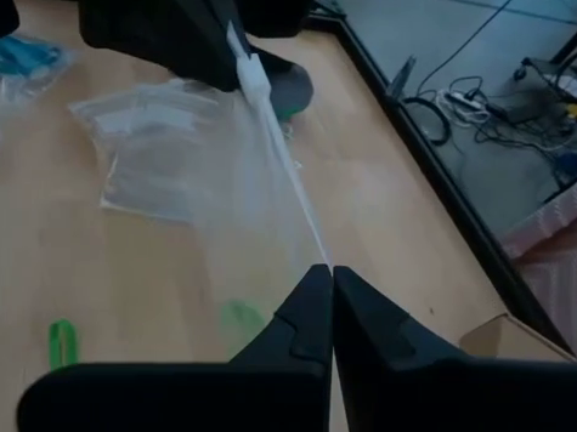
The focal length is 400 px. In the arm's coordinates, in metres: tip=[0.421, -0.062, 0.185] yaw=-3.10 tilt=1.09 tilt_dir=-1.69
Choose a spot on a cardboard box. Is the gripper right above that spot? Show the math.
Cardboard box: at (501, 339)
Spot straight below the gripper: (215, 430)
Offset right in the picture ≈ 0.197 m
Offset up in the picture ≈ 0.063 m
Picture right, in the arm's axes = (cos(yaw), sin(yaw)) = (cos(-3.10), sin(-3.10)) = (-0.999, -0.042)
Picture up, in the arm's axes = (-sin(yaw), cos(yaw)) = (0.042, -0.999)
Move = offset right · picture right + offset up · picture up = 0.197 · (-0.999, -0.042) + 0.063 · (0.042, -0.999) = (-0.194, -0.071) m
Target = tip + move = (0.421, -0.062) + (-0.194, -0.071) = (0.227, -0.133) m
Distance to move = √((-0.194)² + (-0.071)²) = 0.207 m
Lined up (within 0.02 m)? 0.207 ≥ 0.02, so no
